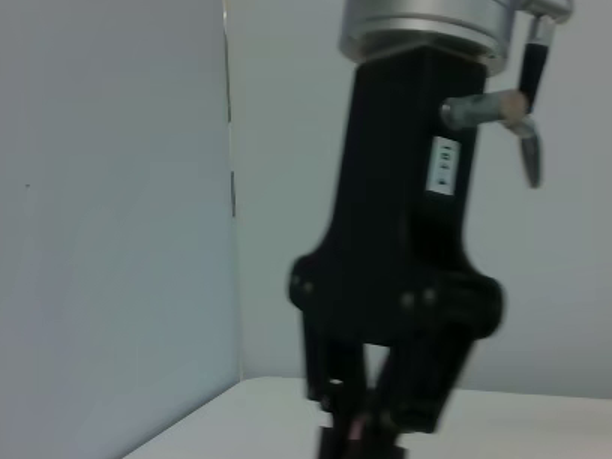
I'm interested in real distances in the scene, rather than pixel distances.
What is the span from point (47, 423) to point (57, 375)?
3.4cm

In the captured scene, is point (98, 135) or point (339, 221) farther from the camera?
point (98, 135)

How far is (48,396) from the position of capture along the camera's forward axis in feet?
2.05

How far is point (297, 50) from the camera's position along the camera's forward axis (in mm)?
911

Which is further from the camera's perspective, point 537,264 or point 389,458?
point 537,264

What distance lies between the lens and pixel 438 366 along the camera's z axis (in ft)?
1.12

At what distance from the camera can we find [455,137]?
0.34 m

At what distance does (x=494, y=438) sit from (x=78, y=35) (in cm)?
44.3

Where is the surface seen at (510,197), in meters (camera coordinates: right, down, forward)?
(0.189, -0.030, 0.870)

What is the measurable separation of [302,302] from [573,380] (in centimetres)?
57.4

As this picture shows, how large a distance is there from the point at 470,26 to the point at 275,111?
1.966 ft

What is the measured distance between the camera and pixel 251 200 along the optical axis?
937 millimetres

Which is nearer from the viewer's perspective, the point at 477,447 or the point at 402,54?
the point at 402,54

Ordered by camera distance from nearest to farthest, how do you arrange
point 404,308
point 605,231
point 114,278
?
point 404,308 < point 114,278 < point 605,231

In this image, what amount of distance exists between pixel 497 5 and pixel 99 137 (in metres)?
0.42

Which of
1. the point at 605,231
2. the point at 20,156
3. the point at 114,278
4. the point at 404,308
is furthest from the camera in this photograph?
the point at 605,231

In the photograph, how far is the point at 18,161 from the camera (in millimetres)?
594

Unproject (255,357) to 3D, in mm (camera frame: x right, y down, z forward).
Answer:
(-52, 134, 951)

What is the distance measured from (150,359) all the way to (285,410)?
13.9 centimetres

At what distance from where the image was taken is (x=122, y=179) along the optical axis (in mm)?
724

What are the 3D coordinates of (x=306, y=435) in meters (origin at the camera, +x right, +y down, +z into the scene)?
(0.000, 0.170, 0.755)

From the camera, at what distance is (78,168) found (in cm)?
66.3

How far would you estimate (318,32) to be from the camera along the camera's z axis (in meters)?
0.90
